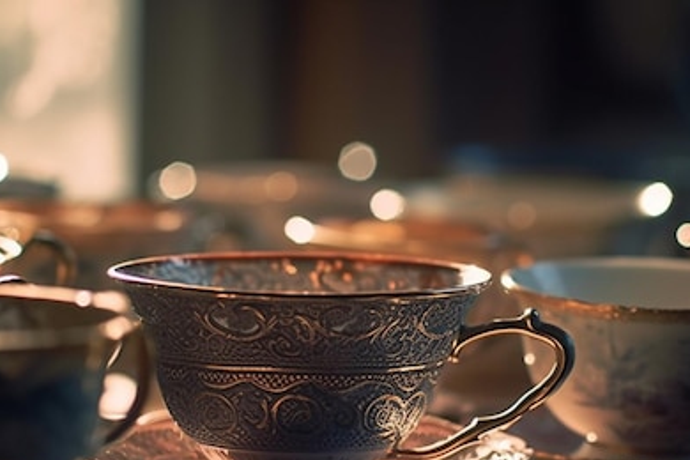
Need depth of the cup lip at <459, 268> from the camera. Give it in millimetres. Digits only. 799
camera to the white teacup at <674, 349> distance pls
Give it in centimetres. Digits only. 83.1
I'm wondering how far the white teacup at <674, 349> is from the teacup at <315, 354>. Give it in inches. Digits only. 5.4
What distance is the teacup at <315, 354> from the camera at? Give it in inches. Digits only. 29.3
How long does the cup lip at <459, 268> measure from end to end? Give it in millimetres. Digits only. 108
